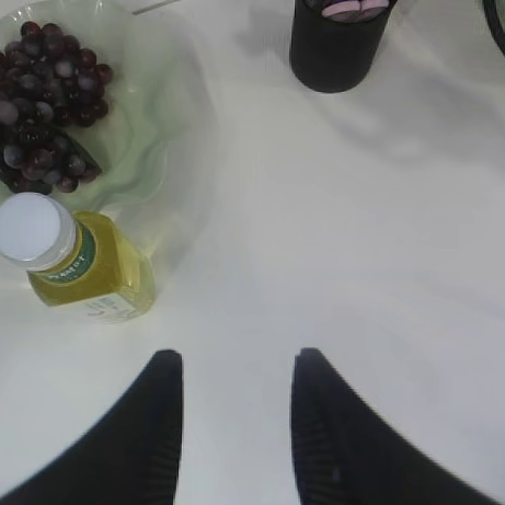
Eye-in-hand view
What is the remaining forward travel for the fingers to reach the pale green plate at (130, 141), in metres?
0.412 m
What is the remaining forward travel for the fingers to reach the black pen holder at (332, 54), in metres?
0.379 m
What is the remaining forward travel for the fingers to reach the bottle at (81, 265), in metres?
0.196 m
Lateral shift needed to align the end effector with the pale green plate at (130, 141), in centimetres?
left: 9.6 cm
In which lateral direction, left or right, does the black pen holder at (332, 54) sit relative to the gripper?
right
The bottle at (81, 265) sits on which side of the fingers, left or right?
left
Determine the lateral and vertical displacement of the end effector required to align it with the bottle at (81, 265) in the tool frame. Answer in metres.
left: 0.091 m, down: 0.055 m
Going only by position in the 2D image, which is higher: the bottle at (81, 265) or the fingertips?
the bottle at (81, 265)
